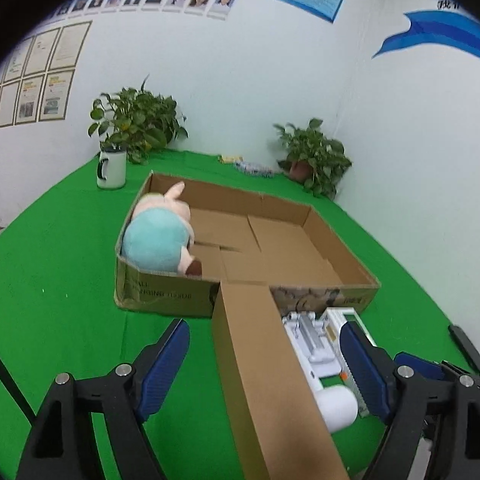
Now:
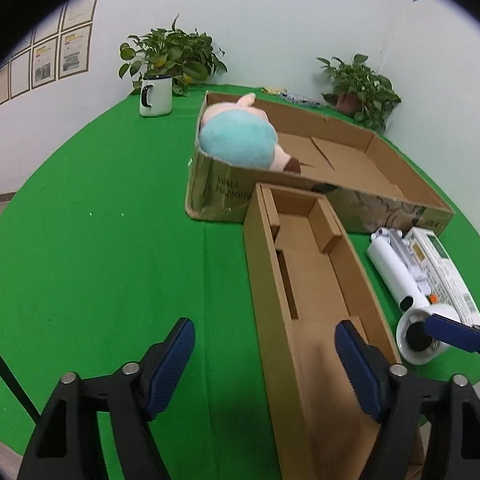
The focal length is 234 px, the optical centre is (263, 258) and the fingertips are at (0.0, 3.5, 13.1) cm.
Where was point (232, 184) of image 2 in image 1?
[143, 284]
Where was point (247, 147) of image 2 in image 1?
[155, 251]
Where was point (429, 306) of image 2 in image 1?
[321, 390]
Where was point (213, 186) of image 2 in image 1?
[130, 283]
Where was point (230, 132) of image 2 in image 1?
[144, 236]
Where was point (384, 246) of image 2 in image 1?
[289, 332]
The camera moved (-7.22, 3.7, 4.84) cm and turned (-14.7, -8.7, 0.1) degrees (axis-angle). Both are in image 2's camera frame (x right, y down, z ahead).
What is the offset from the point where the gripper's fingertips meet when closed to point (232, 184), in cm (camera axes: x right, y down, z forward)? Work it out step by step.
Same point in image 1: (143, 284)
Lens distortion: too large to triangulate
Estimated depth ~ 21.9 cm
Right of the camera ~ -3.0 cm
Down from the camera ~ -7.2 cm
From the fingertips = (right, down, depth) - fingertips = (-3.0, -7.2, 21.9) - (0.0, 3.5, 13.1) = (-3.0, -10.7, 8.8) cm
Between the fingers? no
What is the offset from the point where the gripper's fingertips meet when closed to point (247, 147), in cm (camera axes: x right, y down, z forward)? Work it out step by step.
Same point in image 1: (155, 251)
Lens distortion: too large to triangulate
Estimated depth ~ 21.7 cm
Right of the camera ~ -1.6 cm
Down from the camera ~ -11.2 cm
From the fingertips = (right, down, depth) - fingertips = (-1.6, -11.2, 21.7) - (0.0, 3.5, 13.1) = (-1.6, -14.7, 8.6) cm
Between the fingers? no
